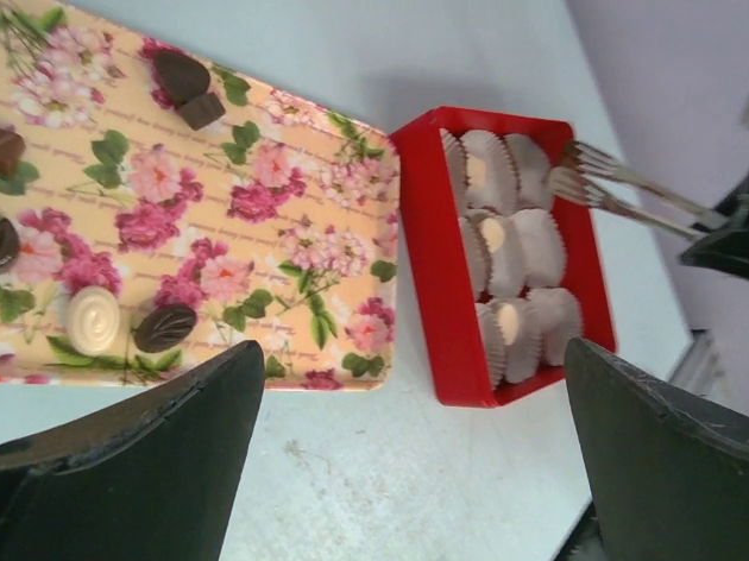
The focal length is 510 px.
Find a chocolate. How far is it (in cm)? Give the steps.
Pixel: (167, 326)
Edge pixels: (152, 311), (176, 344)
Size in the image = sqrt((176 - 152)^2 + (344 - 311)^2) = 41 px
Actual size ≈ 2.4 cm
Depth = focal length * actual size / size in the image = 510 * 2.4 / 41 = 29.9 cm
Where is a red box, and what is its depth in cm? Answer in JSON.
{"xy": [429, 213], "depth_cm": 42.2}
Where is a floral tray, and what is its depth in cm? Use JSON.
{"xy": [230, 219], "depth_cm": 34.6}
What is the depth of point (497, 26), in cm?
57.8
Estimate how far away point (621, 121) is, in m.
0.741
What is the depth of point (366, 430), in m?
0.397
